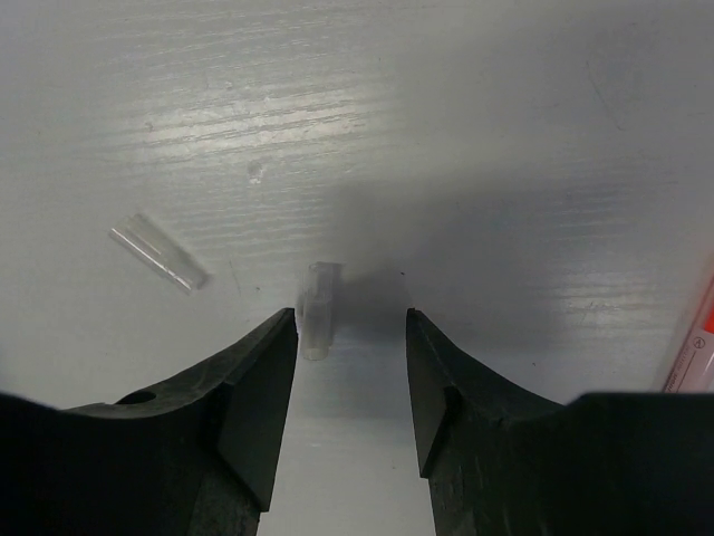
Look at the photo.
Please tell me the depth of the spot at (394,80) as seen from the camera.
approx. 12.8cm
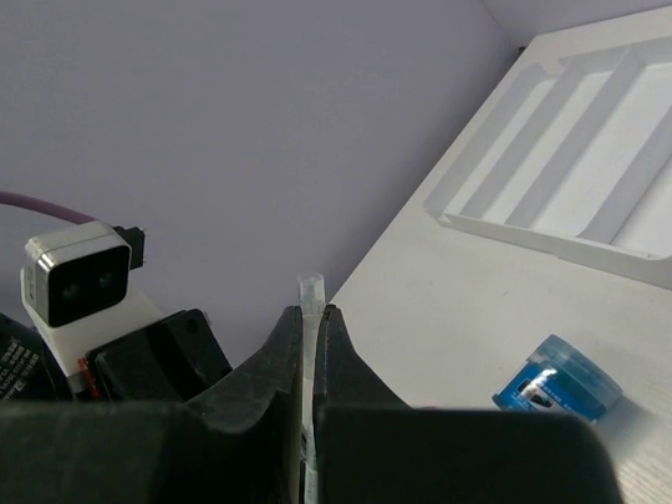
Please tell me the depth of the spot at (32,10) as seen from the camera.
approx. 58.0cm
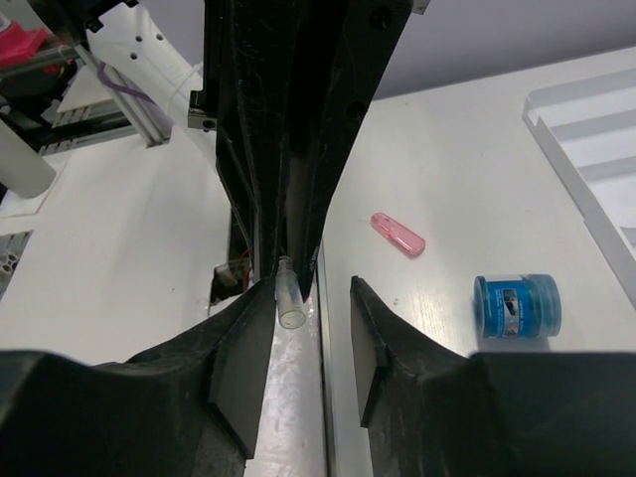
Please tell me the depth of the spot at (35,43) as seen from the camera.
approx. 105.3cm
